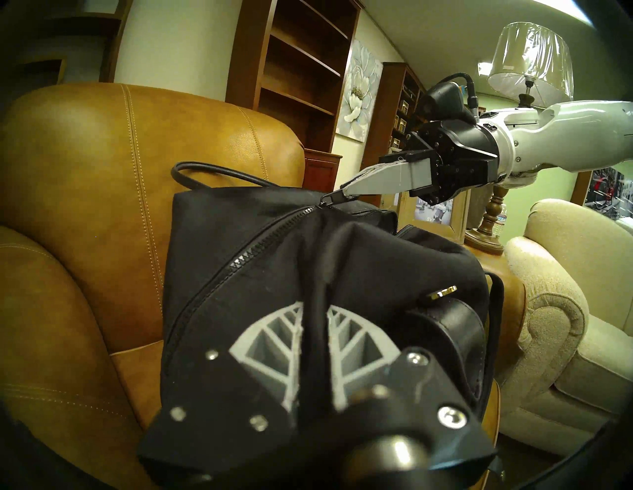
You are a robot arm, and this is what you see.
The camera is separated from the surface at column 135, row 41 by 92 cm.
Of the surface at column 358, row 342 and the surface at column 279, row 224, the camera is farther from the surface at column 279, row 224.
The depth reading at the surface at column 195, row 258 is 15 cm.
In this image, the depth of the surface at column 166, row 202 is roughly 40 cm.
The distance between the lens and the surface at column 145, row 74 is 104 cm.
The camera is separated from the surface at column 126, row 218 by 35 cm.
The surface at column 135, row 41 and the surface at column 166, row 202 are 125 cm apart.
